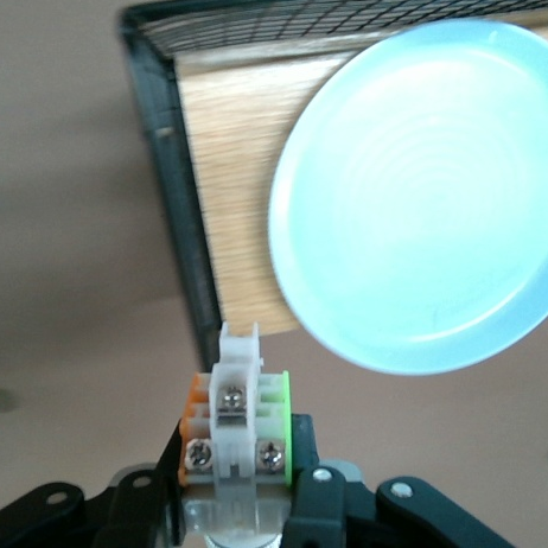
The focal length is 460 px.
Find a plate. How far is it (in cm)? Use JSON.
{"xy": [440, 192], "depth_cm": 24.8}
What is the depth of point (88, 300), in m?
0.411
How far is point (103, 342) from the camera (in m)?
0.427
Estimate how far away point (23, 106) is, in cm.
35.0
